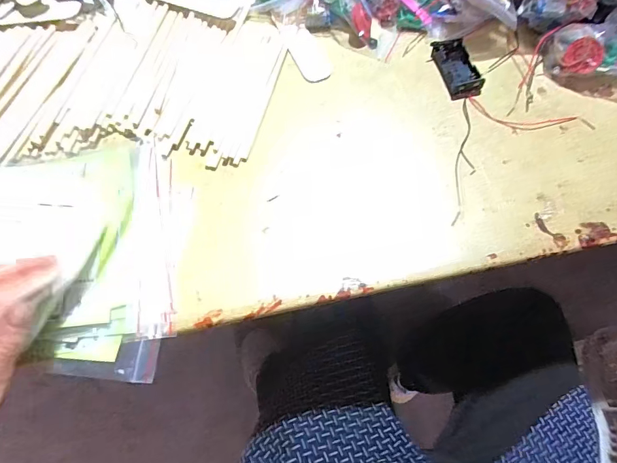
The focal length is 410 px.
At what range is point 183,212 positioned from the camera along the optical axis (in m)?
0.348

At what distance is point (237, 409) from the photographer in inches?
37.81

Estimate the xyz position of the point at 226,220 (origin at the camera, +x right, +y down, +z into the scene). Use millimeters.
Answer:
(-67, -9, 348)

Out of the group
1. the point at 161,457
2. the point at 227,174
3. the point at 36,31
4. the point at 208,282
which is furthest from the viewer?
the point at 161,457

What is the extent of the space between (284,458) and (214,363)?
61.0 cm

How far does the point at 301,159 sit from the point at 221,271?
0.122 meters

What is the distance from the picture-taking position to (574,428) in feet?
1.466

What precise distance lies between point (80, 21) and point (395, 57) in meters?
0.312

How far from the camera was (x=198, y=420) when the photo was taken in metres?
0.976

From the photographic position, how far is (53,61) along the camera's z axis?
1.317 feet

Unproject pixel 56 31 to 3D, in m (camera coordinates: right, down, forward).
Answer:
(-0.240, -0.191, 0.412)

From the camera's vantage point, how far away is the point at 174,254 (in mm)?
332

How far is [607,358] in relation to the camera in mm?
662

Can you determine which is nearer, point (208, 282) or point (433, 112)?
point (208, 282)

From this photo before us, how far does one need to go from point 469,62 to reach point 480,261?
0.207 meters

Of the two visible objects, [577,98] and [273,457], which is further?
[273,457]

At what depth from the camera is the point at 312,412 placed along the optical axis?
1.502 ft

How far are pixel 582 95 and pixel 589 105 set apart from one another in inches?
0.57

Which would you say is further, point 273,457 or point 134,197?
point 273,457

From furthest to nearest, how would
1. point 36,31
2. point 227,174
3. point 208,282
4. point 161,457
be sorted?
1. point 161,457
2. point 36,31
3. point 227,174
4. point 208,282

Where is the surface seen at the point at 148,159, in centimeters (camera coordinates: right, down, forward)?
(-13.7, -6.2, 36.6)

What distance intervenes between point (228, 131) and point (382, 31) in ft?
0.638

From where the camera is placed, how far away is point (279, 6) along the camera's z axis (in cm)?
43.2
